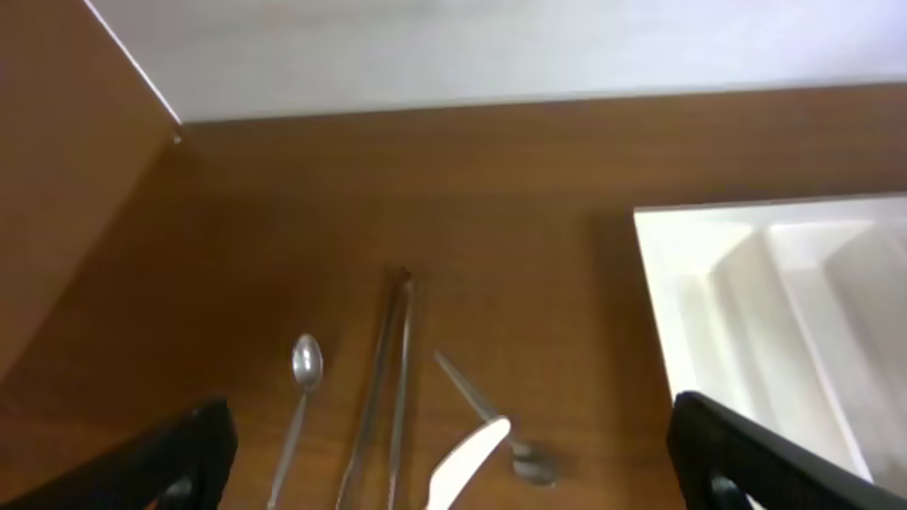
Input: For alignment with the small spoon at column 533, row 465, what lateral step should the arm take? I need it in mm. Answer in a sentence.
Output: Lining my fingers up with the small spoon at column 533, row 465 takes a sideways move of 57 millimeters right.
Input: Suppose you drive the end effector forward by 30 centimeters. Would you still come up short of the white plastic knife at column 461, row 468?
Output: no
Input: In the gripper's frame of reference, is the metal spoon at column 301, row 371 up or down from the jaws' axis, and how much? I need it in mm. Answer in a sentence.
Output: The up/down move of the end effector in its own frame that lines it up with the metal spoon at column 301, row 371 is 186 millimeters down.
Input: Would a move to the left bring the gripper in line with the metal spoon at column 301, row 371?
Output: yes
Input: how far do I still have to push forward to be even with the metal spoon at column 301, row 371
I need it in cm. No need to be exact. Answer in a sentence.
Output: Measured along the approach axis, the fingertips are short of the metal spoon at column 301, row 371 by 23 centimeters.
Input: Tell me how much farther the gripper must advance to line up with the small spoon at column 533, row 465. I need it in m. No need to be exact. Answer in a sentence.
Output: Along the gripper's pointing direction, the small spoon at column 533, row 465 lies ahead of the fingertips by 0.16 meters.
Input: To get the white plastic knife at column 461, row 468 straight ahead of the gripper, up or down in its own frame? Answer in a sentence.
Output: In gripper coordinates, the vertical direction toward the white plastic knife at column 461, row 468 is down.
